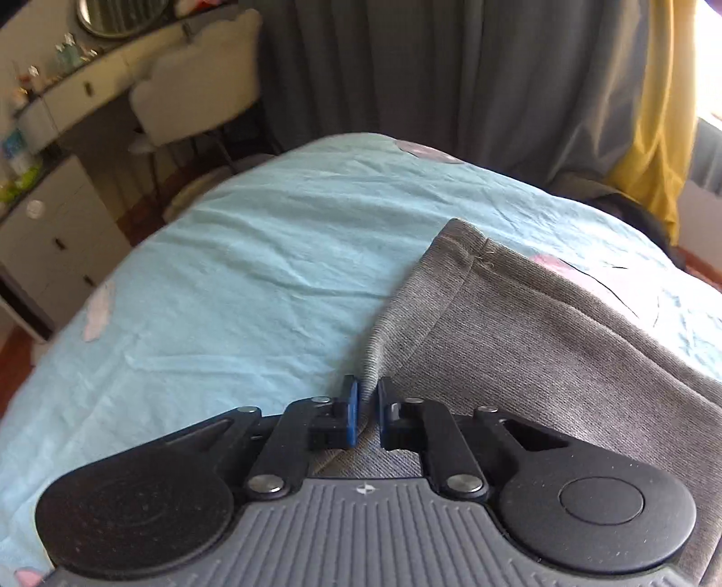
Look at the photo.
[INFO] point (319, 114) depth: 1027 millimetres
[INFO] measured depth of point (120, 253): 878 millimetres
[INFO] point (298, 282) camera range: 187 millimetres
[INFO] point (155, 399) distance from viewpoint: 153 millimetres
